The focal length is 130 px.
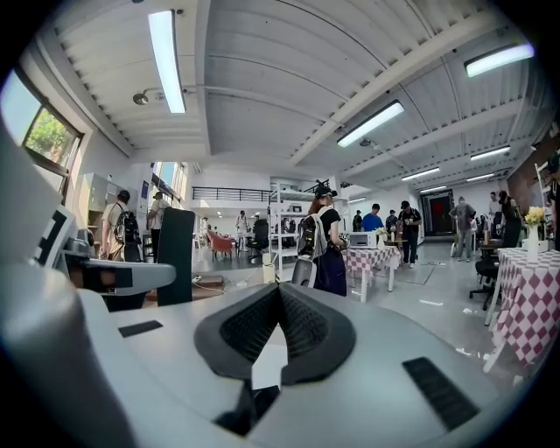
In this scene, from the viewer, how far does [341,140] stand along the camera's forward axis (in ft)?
6.195

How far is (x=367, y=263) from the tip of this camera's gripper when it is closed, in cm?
177.7

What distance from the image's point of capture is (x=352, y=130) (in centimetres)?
166.2

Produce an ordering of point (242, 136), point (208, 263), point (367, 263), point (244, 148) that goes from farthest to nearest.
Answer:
point (208, 263)
point (244, 148)
point (242, 136)
point (367, 263)

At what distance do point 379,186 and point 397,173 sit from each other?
0.865 m

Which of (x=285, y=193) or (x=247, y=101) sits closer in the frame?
(x=247, y=101)

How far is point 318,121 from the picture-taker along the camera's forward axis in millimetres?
1896

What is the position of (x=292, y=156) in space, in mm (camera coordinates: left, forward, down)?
(-287, 3117, -1644)

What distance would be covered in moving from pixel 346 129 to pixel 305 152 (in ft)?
3.068

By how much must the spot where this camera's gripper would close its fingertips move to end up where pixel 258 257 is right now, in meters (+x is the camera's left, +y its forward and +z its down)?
(0.648, 3.601, 0.992)

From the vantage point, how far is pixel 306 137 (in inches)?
93.85

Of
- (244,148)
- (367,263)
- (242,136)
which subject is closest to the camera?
(367,263)

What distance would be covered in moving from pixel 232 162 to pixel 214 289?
2.594 m

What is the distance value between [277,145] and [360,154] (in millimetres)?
2092

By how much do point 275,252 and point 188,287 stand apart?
2653 millimetres

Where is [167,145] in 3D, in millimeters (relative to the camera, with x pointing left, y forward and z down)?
(2420, 2065, -1617)

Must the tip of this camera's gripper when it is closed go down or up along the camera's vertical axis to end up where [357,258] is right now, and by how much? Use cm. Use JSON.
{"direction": "down", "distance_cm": 44.1}

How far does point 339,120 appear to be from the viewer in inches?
63.70

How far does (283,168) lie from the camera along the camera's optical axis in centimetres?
326.4

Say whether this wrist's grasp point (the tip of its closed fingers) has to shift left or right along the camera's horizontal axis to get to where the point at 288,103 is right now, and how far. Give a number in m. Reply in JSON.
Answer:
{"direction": "right", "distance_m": 0.109}

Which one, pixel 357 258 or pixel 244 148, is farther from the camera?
pixel 244 148

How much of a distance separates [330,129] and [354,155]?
154.8cm

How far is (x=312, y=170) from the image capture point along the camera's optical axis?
138.80 inches

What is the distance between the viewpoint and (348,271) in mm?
2926

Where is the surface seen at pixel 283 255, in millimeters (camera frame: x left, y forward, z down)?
(-49, 2393, 619)

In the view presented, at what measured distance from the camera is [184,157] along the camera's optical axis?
2.283 meters
